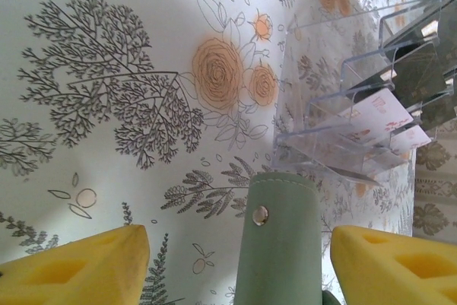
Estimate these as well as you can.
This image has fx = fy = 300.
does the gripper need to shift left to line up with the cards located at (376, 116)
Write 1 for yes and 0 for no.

0

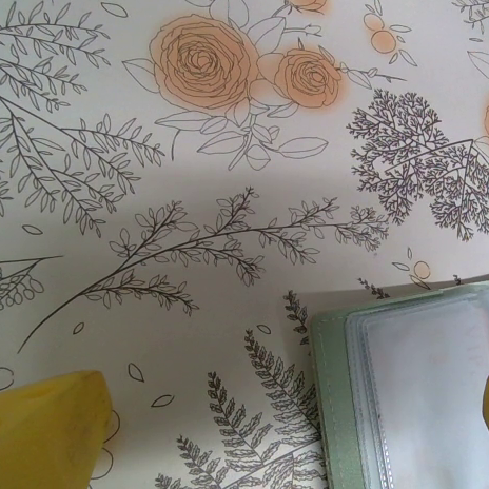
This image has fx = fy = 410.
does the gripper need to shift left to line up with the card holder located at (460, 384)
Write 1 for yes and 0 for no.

0

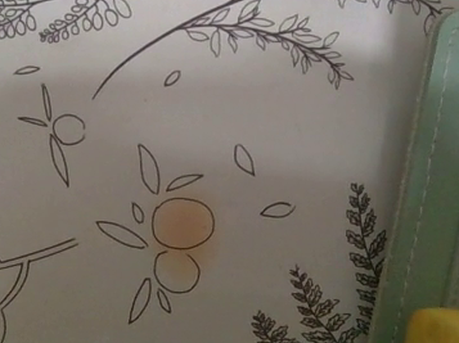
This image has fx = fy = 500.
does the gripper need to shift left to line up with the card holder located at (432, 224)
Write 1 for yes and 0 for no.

0

